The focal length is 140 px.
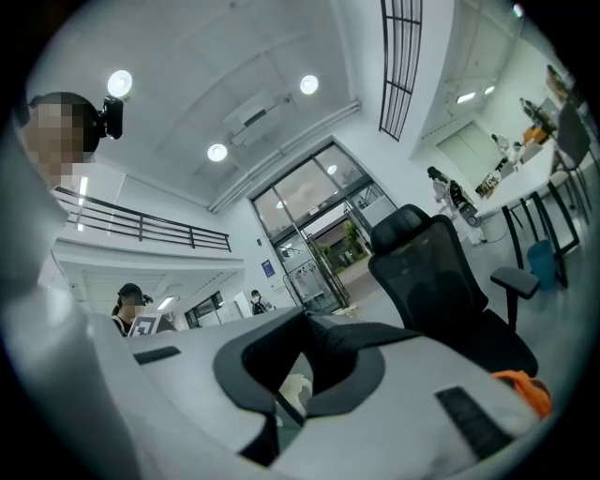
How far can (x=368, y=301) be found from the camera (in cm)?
284.3

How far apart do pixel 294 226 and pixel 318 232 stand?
0.877m

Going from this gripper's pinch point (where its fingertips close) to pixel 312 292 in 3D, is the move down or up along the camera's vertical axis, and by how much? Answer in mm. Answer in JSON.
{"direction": "down", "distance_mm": 1365}

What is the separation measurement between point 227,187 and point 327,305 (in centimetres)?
529.1

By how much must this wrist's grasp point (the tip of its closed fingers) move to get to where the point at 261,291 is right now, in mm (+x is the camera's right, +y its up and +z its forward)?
(-1141, -1514, 3741)

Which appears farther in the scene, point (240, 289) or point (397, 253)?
point (240, 289)

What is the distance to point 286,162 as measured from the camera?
4.187 metres

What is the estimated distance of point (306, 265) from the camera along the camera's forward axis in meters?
3.522

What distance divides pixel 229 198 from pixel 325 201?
3.202 meters

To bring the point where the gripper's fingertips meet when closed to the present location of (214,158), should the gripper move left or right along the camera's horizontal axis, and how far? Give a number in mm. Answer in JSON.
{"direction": "left", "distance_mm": 2353}

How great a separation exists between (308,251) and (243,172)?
371.1 centimetres

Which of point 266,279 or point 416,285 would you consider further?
point 266,279

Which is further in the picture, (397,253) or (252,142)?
(252,142)

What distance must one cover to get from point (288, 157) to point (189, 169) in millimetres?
3425

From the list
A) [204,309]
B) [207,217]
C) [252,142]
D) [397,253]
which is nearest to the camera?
[397,253]

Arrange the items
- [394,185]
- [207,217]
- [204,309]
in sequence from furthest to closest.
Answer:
[204,309], [207,217], [394,185]

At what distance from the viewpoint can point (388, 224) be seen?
0.734 metres

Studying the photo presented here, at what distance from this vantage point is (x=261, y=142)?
4328mm

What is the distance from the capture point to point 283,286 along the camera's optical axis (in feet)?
11.931

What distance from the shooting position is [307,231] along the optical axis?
4.338 m

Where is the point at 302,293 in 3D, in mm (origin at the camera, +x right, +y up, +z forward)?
(34, -1380, 3271)

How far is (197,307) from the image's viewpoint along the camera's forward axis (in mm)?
5196

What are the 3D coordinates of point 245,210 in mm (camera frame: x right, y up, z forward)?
(-1851, 876, 4473)

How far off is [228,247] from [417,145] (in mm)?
6186

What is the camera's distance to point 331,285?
3475mm

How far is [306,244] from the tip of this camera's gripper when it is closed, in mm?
3742

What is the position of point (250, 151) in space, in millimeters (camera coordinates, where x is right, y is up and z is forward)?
(-1773, 3024, 4409)
